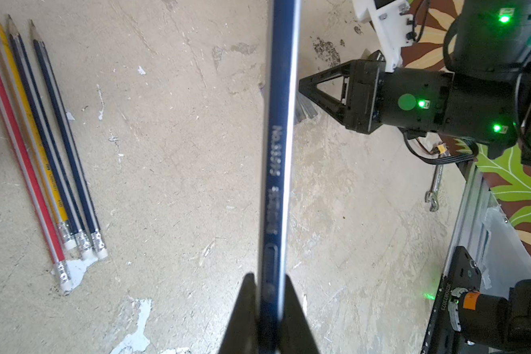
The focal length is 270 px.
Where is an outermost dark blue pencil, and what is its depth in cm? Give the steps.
Position in the image: (89, 213)
Edge pixels: (33, 22), (103, 258)
Size in the image = sqrt((103 - 33)^2 + (258 - 22)^2) = 246 px
True size: about 18.8 cm
Depth = focal length * true size / size in the image = 270 * 18.8 / 246 = 20.6 cm
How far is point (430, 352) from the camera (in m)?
0.371
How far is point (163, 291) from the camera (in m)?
0.224
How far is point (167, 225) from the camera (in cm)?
23.8
